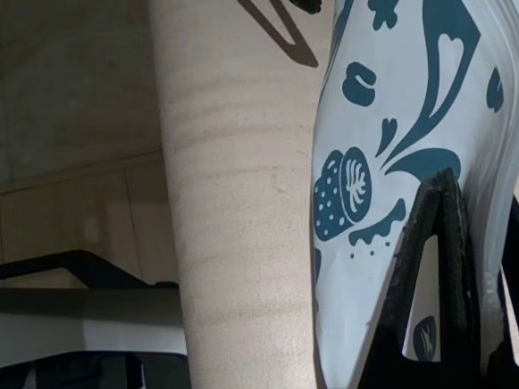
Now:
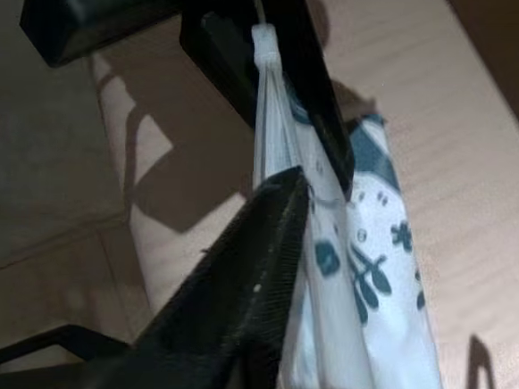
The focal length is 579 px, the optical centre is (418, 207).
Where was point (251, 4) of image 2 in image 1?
out of view
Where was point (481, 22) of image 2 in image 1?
out of view
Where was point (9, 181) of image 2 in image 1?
[42, 105]
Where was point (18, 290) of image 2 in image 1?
[34, 215]
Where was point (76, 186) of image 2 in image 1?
[108, 119]
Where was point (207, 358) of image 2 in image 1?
on the gripper
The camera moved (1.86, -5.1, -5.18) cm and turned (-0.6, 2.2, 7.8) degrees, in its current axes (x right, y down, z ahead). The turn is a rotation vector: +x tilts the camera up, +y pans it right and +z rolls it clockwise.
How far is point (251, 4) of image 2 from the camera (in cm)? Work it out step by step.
Match in image 1: out of view, so can't triangulate
Depth ≈ 17.9 cm
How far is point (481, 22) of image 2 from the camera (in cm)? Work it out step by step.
Match in image 1: out of view, so can't triangulate
Depth ≈ 35.1 cm
